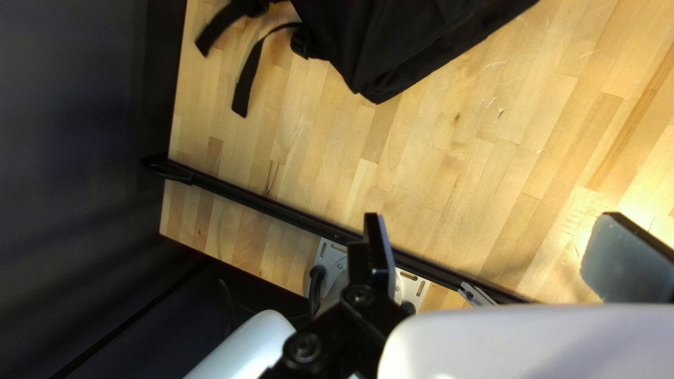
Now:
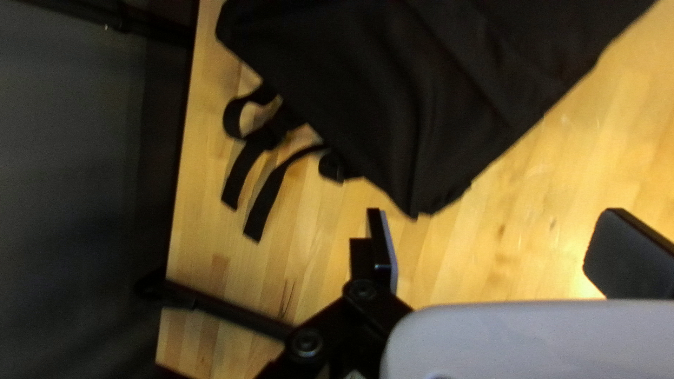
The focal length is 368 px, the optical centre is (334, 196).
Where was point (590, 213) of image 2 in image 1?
[532, 105]
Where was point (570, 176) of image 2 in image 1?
[519, 69]
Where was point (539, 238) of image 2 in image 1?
[487, 126]
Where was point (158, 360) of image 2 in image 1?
[162, 230]
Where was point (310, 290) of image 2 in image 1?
[292, 171]
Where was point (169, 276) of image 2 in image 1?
[170, 156]
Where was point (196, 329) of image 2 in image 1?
[194, 201]
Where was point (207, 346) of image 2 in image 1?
[203, 219]
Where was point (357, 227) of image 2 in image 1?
[334, 114]
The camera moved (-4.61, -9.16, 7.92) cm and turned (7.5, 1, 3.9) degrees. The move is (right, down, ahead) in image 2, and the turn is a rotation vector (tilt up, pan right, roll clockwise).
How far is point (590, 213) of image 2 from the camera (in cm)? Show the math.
Same point in image 1: (532, 105)
Lens distortion: small
With the camera's turn undone = (532, 105) rotated by (-7.5, -1, -3.9) degrees = (514, 143)
Disparity in x = 514 − 590 = -76 px
Pixels from centre = 514 − 334 = 180 px
Depth = (focal length × move right − pixels from centre × move ahead) ÷ disparity = (368 × (-4.61) − 180 × 7.92) ÷ (-76) = (-1696.48 − 1425.6) ÷ (-76) = -3122.08 ÷ (-76) = 41.1 cm
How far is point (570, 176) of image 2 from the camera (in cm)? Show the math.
Same point in image 1: (519, 69)
Lens distortion: small
With the camera's turn undone = (519, 69) rotated by (-7.5, -1, -3.9) degrees = (497, 110)
Disparity in x = 497 − 570 = -73 px
Pixels from centre = 497 − 334 = 163 px
Depth = (focal length × move right − pixels from centre × move ahead) ÷ disparity = (368 × (-4.61) − 163 × 7.92) ÷ (-73) = (-1696.48 − 1290.96) ÷ (-73) = -2987.44 ÷ (-73) = 40.9 cm
